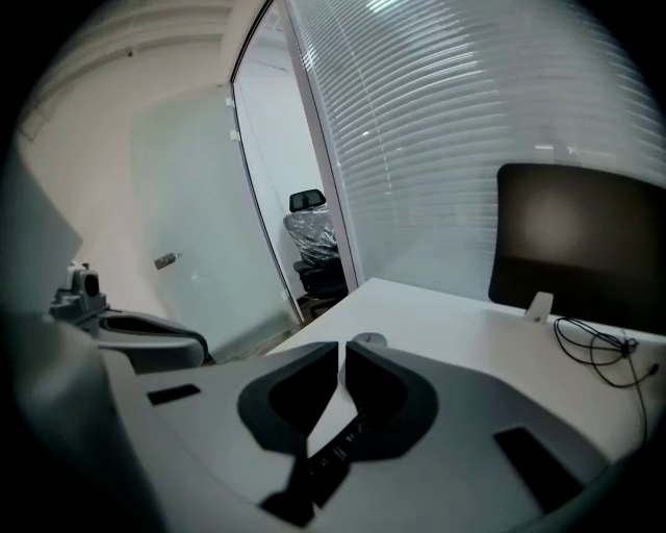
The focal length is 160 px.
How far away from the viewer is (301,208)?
141.2 centimetres

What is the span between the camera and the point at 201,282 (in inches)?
39.07

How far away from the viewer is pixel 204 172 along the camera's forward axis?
854mm

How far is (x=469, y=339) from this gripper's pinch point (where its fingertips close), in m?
0.25

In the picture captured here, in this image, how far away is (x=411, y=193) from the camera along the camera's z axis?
308mm

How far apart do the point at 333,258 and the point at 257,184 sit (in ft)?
3.35

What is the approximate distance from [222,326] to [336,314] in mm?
1306

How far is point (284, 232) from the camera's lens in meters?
1.49

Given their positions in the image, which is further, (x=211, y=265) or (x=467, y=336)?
(x=211, y=265)

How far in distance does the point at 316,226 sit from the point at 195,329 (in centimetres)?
141.3

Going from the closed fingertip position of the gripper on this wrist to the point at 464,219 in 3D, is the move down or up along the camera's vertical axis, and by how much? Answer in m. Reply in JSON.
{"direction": "up", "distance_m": 0.144}

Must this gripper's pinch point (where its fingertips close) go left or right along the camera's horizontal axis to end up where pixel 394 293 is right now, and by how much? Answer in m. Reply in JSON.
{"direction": "right", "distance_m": 0.152}

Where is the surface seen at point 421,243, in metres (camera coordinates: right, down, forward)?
(0.198, -0.054, 0.335)

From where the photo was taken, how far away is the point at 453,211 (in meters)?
0.26

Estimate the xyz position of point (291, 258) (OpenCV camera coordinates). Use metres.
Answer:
(-0.448, -0.078, 1.548)

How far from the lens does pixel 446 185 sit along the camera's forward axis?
0.809 feet

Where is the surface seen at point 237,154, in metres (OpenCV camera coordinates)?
(-0.763, -0.867, 0.946)

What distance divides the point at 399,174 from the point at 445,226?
6.07 inches

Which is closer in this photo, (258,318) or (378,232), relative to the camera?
(378,232)

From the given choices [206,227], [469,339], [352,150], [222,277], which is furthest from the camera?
[222,277]

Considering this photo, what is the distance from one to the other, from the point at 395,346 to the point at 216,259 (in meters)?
1.30

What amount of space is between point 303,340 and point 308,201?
54.30 inches

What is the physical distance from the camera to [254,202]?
1098 mm

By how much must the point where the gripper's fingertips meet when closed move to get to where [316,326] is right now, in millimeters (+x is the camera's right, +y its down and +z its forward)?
(-35, 78, 222)

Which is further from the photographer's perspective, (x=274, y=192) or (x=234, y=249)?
(x=274, y=192)

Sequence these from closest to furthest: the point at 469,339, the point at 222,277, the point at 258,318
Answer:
the point at 469,339 < the point at 222,277 < the point at 258,318

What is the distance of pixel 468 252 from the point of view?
0.26 metres
